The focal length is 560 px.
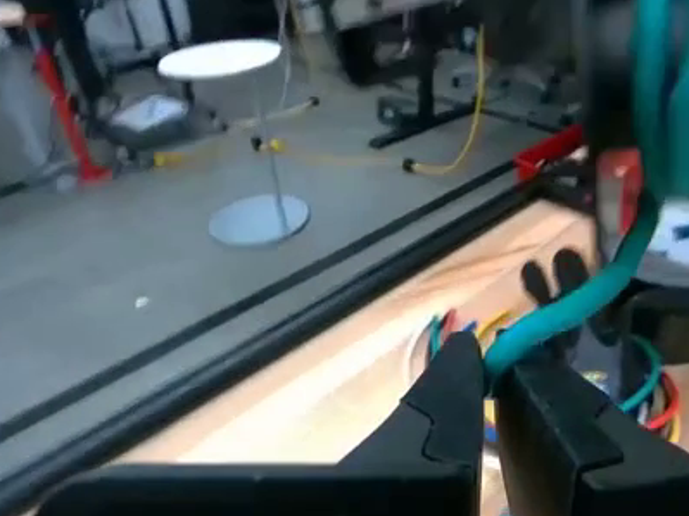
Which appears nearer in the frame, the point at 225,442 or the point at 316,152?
the point at 225,442

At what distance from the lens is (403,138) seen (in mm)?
3069

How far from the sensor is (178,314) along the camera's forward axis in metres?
1.95

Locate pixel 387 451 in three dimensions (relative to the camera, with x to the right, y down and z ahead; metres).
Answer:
(0.005, 0.021, 0.061)

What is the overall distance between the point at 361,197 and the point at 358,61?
2.32 metres

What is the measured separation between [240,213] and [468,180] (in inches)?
40.67

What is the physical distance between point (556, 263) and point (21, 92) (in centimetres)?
333.7

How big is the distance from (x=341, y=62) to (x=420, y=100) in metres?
3.09

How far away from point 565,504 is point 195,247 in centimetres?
233.2

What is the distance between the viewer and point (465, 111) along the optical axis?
3.30m

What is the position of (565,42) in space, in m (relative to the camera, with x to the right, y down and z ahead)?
(0.055, -0.054, 0.134)

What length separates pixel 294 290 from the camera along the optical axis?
1.98m

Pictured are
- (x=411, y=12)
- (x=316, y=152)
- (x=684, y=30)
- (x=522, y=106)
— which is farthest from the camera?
(x=522, y=106)

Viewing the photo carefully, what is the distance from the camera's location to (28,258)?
7.880 ft

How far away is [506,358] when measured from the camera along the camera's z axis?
8.6 cm

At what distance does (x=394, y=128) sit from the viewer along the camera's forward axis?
126.72 inches

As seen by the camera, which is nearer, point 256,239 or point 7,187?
point 256,239

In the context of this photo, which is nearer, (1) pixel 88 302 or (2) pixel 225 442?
(2) pixel 225 442

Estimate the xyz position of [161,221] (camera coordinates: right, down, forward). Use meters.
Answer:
(-0.777, -0.156, 2.540)

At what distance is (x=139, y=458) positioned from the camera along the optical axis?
1.254 ft

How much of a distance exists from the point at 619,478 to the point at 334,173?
276.1 centimetres

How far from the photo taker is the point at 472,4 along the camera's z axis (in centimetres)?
16.7

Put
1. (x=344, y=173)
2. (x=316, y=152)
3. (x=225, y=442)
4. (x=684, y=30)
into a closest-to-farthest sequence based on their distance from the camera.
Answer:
(x=684, y=30) → (x=225, y=442) → (x=344, y=173) → (x=316, y=152)
